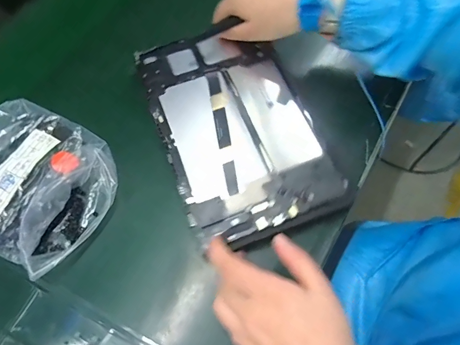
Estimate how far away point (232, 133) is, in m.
0.349
